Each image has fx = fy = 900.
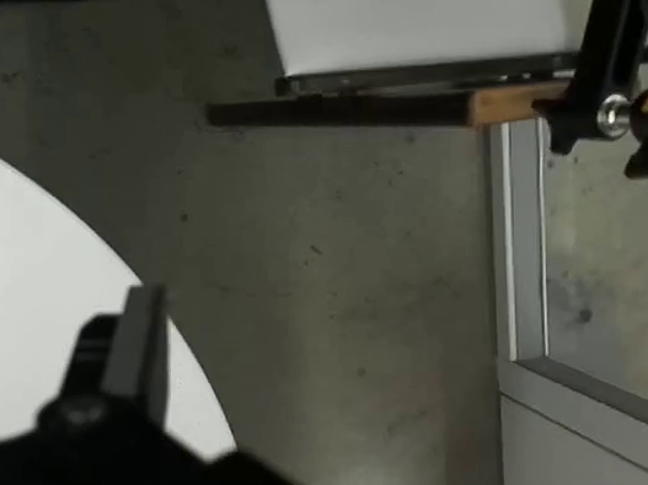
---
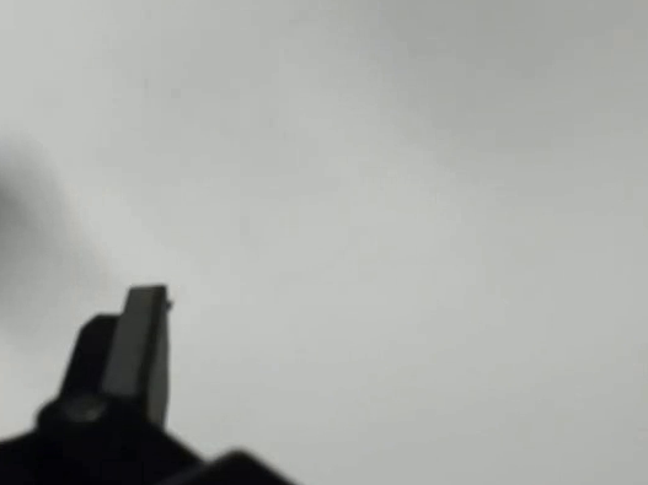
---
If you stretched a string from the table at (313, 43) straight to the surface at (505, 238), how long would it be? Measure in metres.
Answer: approx. 0.21 m
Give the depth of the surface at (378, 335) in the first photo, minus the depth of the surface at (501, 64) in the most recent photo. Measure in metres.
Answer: 0.81 m
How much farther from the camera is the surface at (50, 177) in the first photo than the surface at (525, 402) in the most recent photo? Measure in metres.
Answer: 0.54 m
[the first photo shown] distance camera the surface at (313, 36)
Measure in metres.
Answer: approx. 0.98 m
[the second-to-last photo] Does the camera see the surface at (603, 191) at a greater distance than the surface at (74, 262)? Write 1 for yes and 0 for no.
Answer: 1
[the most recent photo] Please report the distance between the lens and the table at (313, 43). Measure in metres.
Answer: approx. 0.62 m
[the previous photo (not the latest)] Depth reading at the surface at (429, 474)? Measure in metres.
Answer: approx. 1.51 m
